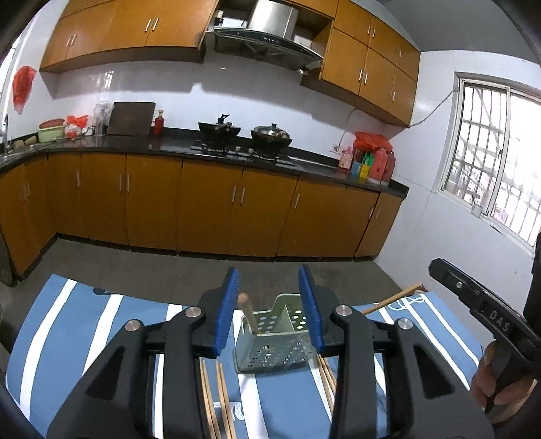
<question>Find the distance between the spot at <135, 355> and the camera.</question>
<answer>53 mm</answer>
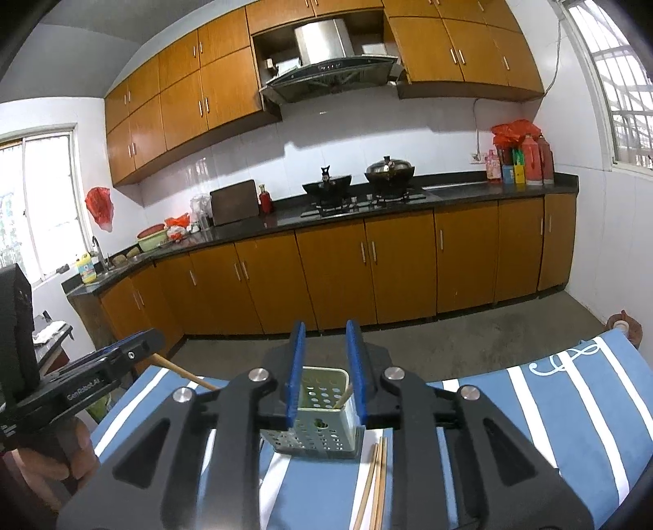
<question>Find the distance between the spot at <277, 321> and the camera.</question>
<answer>1603 mm</answer>
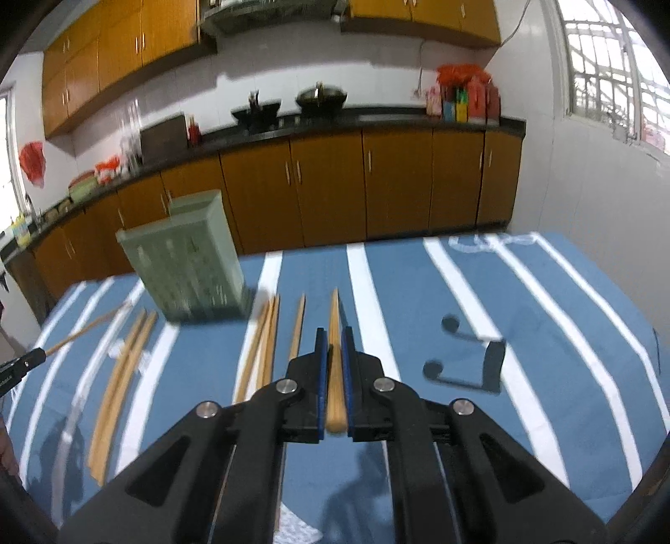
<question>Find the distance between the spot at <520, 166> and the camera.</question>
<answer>1373 mm</answer>
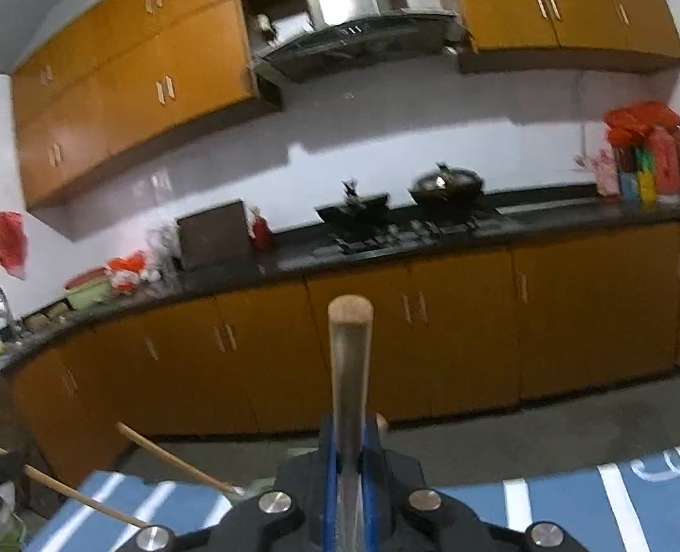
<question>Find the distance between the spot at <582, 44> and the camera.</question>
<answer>1241 mm</answer>
